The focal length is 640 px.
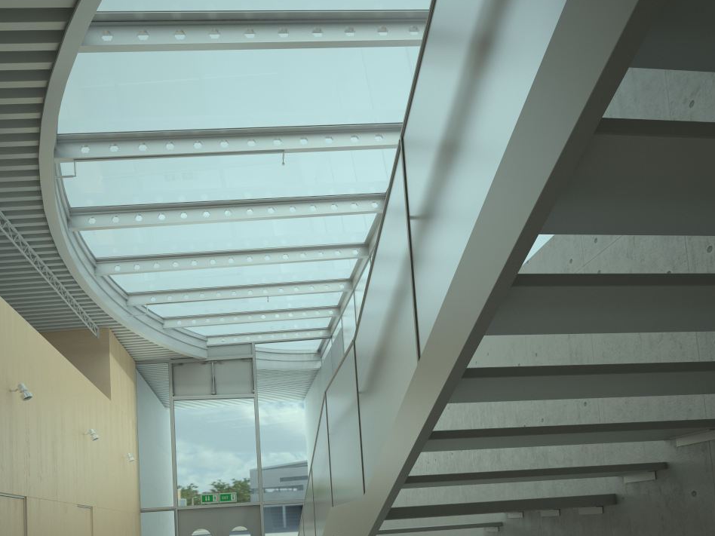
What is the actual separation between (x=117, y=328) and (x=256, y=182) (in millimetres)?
5297

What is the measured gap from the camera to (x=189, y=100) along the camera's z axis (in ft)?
24.2

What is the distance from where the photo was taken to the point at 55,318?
11.6m

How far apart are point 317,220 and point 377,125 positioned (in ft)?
8.22

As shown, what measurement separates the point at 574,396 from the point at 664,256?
1204 millimetres

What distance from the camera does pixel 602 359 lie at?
13.4 ft

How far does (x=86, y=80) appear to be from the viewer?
686 cm

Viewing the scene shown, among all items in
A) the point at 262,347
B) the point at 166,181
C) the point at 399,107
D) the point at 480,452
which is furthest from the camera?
the point at 262,347

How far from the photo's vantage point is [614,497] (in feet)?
12.3

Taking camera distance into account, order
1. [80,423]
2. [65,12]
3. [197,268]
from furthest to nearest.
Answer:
[197,268]
[80,423]
[65,12]

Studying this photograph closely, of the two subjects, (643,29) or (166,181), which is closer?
(643,29)

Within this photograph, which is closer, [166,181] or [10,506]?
[10,506]

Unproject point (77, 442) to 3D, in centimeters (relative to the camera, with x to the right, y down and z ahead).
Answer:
(-416, 249, 914)

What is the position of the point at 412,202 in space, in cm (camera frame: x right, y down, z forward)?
(22, -25, 277)

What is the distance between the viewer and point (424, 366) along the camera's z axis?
8.09 feet

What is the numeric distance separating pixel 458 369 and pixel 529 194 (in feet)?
2.31

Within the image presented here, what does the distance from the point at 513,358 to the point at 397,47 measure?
3.39 metres

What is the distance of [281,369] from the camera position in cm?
1571

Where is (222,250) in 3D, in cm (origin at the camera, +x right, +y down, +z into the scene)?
(-222, -26, 1103)

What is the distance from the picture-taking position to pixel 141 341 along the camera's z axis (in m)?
13.7

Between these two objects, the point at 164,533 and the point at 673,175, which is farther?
the point at 164,533

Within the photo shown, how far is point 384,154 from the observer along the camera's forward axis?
8.97m

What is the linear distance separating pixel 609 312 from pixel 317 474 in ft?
14.6
